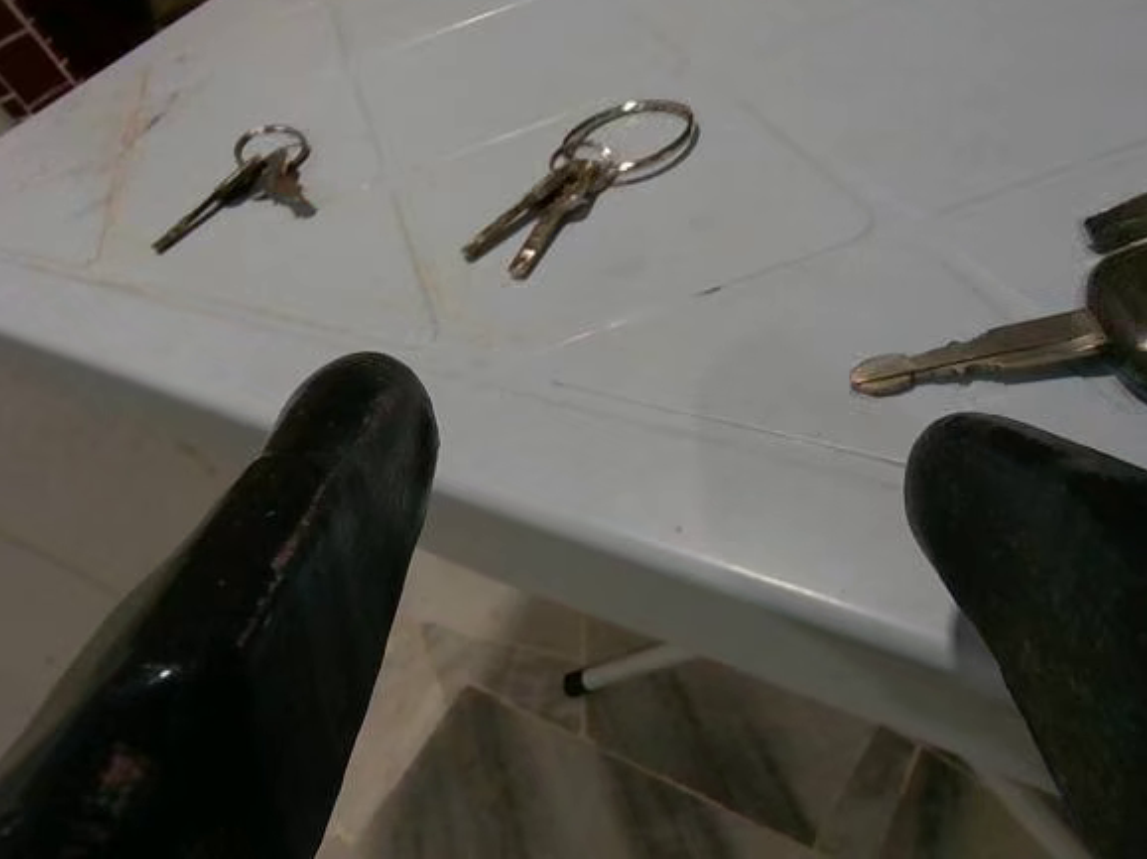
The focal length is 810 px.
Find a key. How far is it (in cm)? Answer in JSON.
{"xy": [237, 189], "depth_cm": 30.0}
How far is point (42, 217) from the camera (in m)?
0.34
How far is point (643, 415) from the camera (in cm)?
17.3
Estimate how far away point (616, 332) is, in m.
0.19
